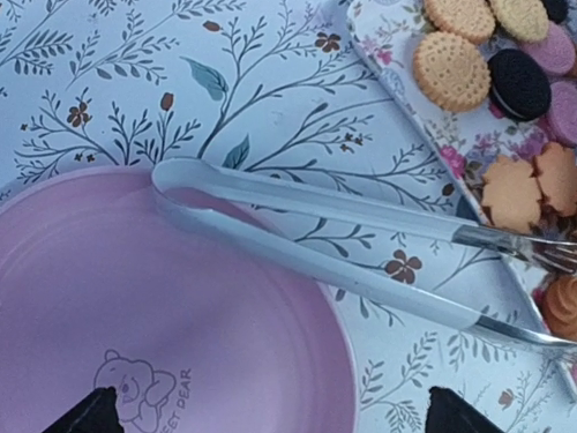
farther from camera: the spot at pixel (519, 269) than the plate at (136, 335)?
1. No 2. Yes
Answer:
2
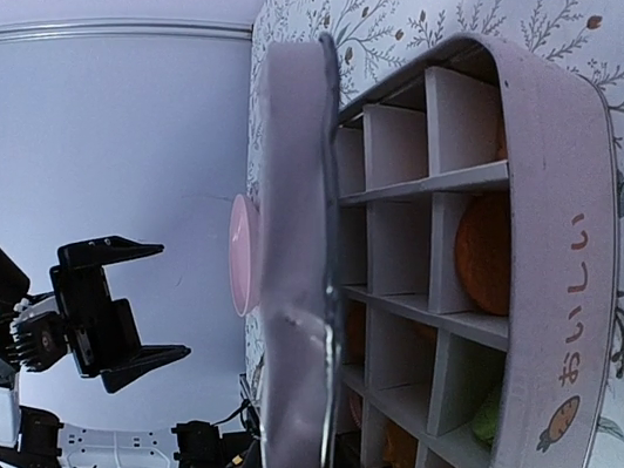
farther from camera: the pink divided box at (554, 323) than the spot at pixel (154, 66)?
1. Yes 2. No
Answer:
2
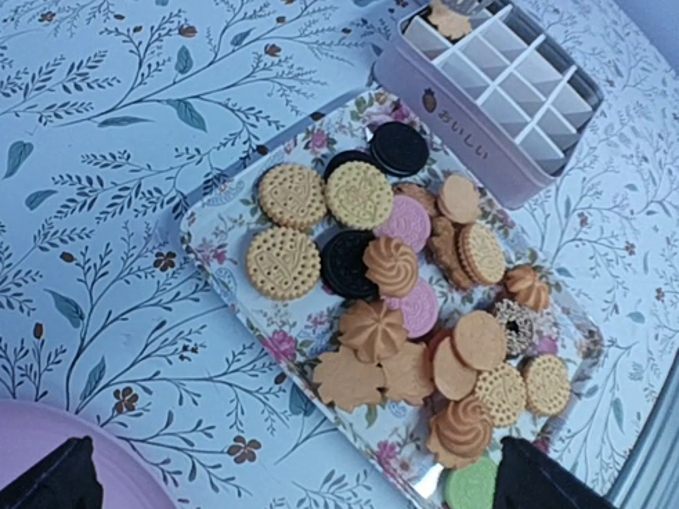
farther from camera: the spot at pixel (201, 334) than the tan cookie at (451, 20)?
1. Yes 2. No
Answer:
2
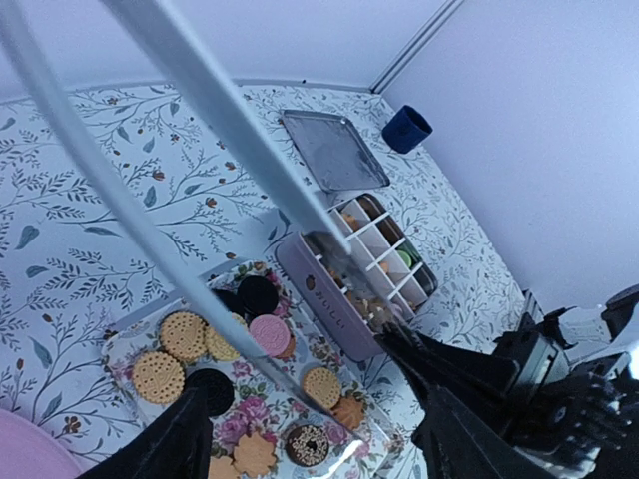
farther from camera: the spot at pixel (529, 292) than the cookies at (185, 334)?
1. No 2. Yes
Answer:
2
